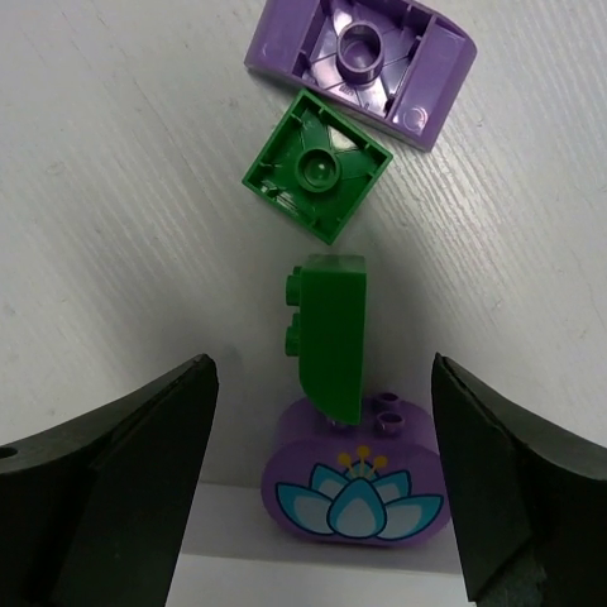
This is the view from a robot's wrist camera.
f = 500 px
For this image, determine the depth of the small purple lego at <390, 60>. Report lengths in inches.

5.6 inches

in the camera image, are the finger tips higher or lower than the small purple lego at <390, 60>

Lower

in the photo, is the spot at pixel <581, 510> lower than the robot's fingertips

Yes

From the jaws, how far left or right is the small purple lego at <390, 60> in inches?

Right: 0.8 inches

